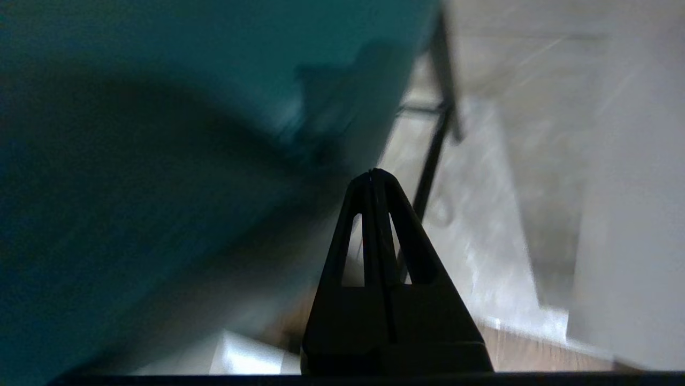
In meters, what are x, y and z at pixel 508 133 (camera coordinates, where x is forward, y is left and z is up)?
(0.671, -0.320, 0.119)

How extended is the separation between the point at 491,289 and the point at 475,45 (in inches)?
19.98

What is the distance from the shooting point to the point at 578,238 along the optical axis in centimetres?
58.7

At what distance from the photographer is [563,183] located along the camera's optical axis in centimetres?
61.8

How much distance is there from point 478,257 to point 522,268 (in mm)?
74

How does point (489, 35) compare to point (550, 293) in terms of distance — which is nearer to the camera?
point (550, 293)

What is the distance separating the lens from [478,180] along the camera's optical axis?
662mm

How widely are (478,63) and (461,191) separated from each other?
11.15 inches

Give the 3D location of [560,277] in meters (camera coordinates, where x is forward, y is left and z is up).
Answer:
(0.579, -0.366, -0.142)

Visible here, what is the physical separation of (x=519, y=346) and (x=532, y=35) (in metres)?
0.61

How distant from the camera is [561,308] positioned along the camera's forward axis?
0.57 meters

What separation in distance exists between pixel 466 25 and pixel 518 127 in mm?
268

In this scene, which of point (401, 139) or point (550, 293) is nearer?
point (550, 293)

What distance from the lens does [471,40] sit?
746 millimetres

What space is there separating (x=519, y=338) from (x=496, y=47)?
573mm

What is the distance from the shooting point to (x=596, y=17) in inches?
26.85

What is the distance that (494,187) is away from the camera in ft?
2.13

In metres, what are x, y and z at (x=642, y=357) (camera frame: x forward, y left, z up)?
(0.438, -0.383, -0.210)

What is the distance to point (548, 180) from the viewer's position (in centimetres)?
62.7

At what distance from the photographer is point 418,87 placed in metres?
0.75
